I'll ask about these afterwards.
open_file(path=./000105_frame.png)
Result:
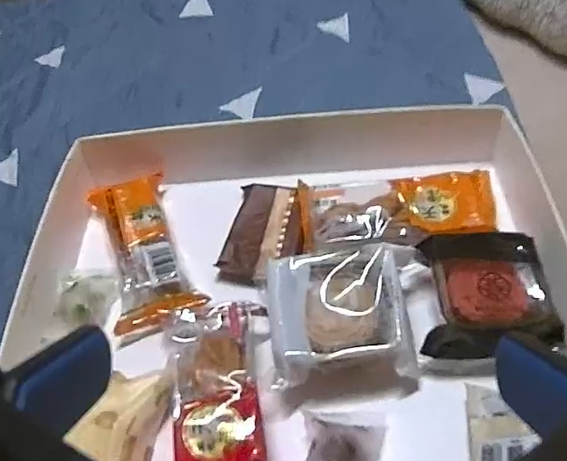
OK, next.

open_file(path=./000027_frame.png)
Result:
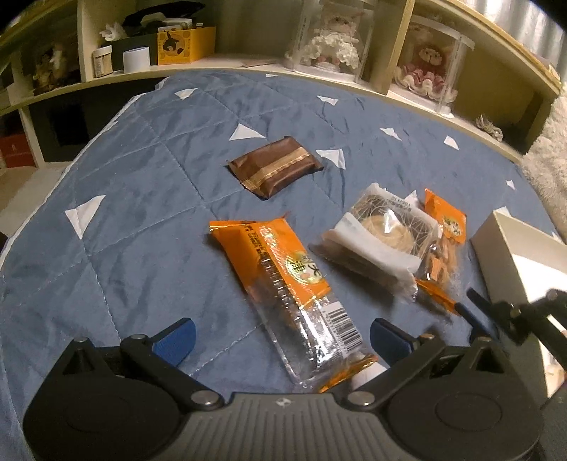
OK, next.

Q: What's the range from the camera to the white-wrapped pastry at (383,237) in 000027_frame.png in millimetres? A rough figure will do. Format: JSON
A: {"estimate_mm": 185}
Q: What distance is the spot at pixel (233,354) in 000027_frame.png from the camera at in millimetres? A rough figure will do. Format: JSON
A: {"estimate_mm": 145}
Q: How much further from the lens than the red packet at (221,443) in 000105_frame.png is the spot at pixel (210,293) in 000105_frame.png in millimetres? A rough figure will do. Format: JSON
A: {"estimate_mm": 96}
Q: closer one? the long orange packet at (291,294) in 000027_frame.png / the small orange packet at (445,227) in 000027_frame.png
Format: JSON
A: {"estimate": "long orange packet"}
